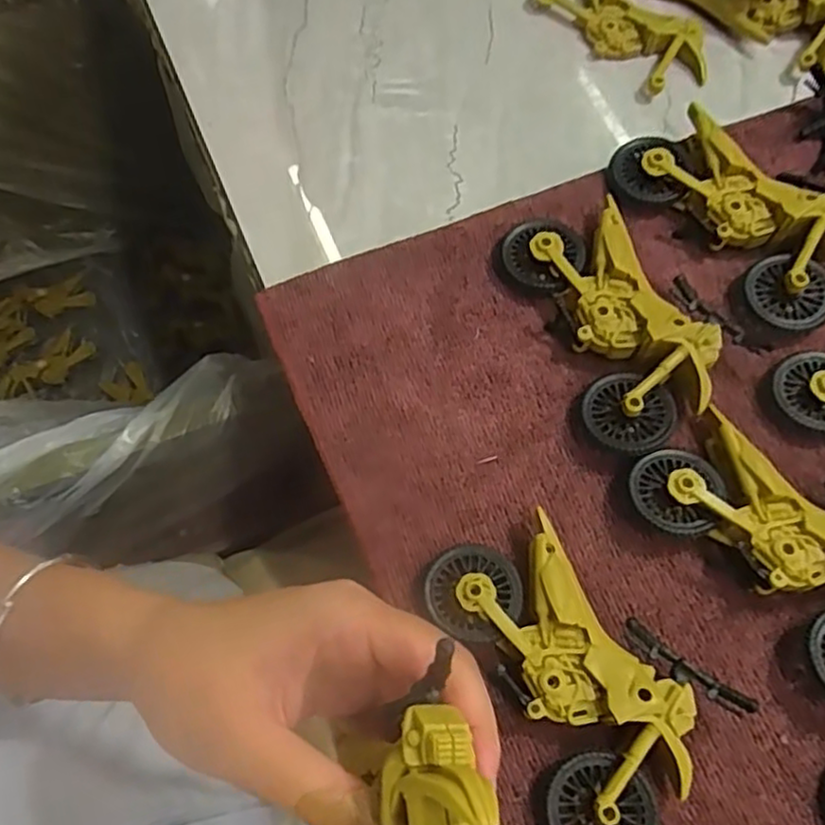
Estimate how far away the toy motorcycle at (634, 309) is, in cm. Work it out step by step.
Endpoints: (548, 224), (638, 453)
True span ~ 10.4 cm
Span in the image = sqrt((638 - 548)**2 + (453 - 224)**2) = 246 px
Focal length ~ 700 px
Depth = focal length * true span / span in the image = 700 * 10.4 / 246 = 29.6 cm
